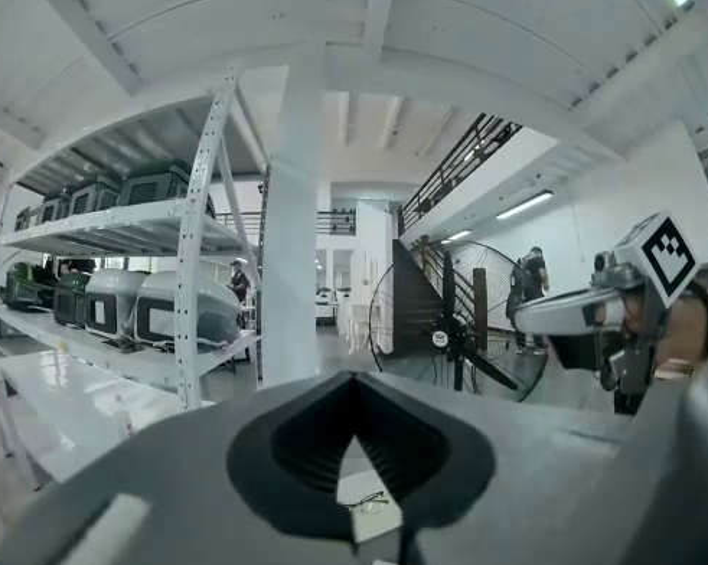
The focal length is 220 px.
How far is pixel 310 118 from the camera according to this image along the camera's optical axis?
0.94 metres

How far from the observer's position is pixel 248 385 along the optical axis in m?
2.06

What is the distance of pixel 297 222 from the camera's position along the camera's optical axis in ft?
2.99

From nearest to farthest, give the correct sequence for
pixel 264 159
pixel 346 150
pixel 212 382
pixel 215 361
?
pixel 215 361, pixel 264 159, pixel 212 382, pixel 346 150

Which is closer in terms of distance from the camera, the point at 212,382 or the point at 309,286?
the point at 309,286

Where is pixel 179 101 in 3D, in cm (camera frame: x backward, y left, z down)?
(-45.1, 57.2, -57.9)

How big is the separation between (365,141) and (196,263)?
6.48 m

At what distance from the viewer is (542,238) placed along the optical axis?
289.1 cm

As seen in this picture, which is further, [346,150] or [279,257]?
[346,150]

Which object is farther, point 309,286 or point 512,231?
point 512,231

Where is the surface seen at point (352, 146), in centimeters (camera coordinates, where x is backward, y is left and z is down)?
(-547.9, 3.3, -385.9)

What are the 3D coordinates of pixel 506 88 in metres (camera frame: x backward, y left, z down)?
(-1.124, -1.225, -1.503)

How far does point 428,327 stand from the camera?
903 mm

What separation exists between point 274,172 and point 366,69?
3.248 ft

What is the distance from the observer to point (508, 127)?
2.33 metres

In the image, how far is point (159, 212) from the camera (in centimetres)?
42.7

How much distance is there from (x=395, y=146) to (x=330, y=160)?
6.527ft

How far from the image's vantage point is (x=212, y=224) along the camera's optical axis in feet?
1.94

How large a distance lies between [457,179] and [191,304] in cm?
451.8

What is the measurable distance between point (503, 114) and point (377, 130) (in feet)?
16.65

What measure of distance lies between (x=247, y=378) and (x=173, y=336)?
2.01 metres

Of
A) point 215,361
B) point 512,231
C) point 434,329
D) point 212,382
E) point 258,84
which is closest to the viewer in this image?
point 215,361

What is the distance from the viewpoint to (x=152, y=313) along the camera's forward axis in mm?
543
